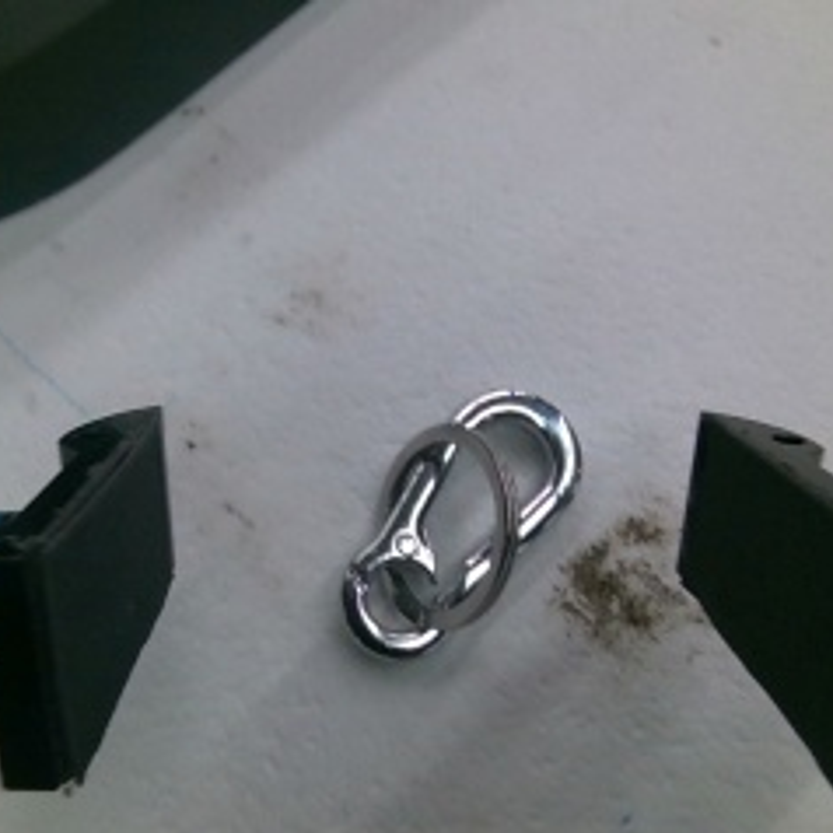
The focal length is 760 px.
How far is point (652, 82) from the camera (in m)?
0.156
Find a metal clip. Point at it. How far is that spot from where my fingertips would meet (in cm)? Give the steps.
Where the fingertips would meet: at (418, 470), depth ≈ 11.4 cm
Metal clip: at (397, 561), depth ≈ 11.8 cm
Ahead = object depth − fingertip depth = 11.8 − 11.4 = 0.4 cm
Right of the fingertips ≈ -0.3 cm
Down from the fingertips ≈ 1.5 cm
Total distance = √(ahead² + right² + down²) = √(0.4² + (-0.3)² + 1.5²) = 1.6 cm
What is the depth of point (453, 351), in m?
0.137
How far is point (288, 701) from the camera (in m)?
0.118
